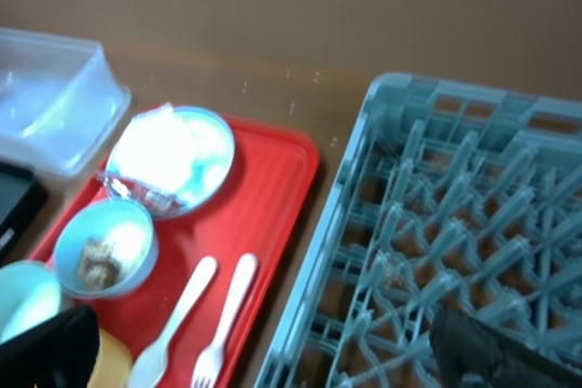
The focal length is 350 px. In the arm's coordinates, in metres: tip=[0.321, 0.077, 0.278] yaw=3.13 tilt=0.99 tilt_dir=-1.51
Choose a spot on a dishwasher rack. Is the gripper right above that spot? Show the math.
Dishwasher rack: at (497, 260)
Spot straight below the gripper: (298, 384)
Error right in the picture ≈ 0.197 m
Error up in the picture ≈ 0.103 m
Picture right, in the arm's axes = (cos(yaw), sin(yaw)) = (cos(3.13), sin(3.13)) = (-1.000, 0.012)
Picture up, in the arm's axes = (-sin(yaw), cos(yaw)) = (-0.012, -1.000)
Move = error right × picture right + error up × picture up = 0.197 × (-1.000, 0.012) + 0.103 × (-0.012, -1.000) = (-0.198, -0.101) m
Target = tip + move = (0.321, 0.077) + (-0.198, -0.101) = (0.123, -0.024) m
Distance to move = √((-0.198)² + (-0.101)²) = 0.222 m
Lined up (within 0.02 m)? 0.222 ≥ 0.02, so no
